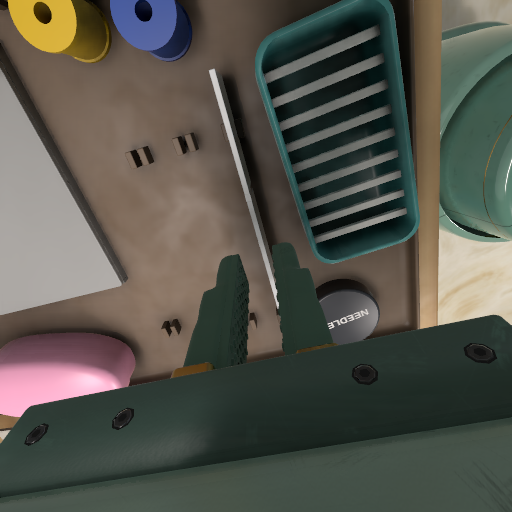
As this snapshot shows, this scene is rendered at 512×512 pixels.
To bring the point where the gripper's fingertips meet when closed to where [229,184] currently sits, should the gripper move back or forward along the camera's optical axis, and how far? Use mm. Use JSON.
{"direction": "forward", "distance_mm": 38}

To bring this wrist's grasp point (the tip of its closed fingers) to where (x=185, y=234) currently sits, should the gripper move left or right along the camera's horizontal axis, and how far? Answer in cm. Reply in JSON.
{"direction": "left", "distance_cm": 5.2}

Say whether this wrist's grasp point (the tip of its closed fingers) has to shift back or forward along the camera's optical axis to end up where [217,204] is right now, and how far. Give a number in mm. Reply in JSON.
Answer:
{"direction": "forward", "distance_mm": 44}

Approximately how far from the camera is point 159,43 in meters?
0.129

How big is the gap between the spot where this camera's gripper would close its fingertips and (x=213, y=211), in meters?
0.066

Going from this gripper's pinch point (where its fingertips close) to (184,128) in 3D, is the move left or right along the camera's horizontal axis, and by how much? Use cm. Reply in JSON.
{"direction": "left", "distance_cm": 4.5}

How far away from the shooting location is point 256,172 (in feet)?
0.615

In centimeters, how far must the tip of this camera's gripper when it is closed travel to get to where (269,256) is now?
4.5

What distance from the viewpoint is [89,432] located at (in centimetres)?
6.0

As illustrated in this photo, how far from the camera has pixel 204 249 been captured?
0.212 meters

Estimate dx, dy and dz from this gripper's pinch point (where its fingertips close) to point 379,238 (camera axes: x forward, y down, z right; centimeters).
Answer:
(1.8, -1.5, 7.0)

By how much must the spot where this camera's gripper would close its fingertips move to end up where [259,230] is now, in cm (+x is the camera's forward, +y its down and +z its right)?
(2.0, -2.0, 0.0)

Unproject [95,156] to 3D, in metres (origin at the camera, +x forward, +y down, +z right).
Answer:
(0.183, -0.063, -0.101)

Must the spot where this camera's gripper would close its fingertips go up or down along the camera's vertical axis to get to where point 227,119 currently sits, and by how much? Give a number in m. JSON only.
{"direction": "up", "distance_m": 0.074}

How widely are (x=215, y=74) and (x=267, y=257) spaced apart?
101 mm

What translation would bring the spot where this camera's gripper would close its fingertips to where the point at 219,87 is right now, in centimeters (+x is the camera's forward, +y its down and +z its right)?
(-1.3, -8.6, -2.0)

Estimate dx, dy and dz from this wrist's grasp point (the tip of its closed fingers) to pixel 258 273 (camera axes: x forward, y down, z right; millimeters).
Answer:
(68, 8, 0)

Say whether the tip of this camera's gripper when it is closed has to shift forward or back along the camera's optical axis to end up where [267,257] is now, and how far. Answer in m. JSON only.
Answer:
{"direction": "forward", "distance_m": 0.029}
